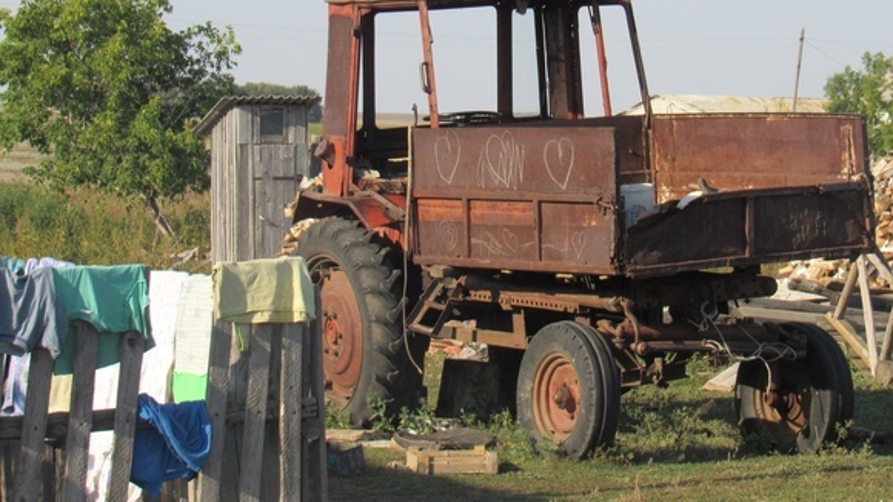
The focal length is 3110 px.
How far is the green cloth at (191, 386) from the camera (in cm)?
1459.0
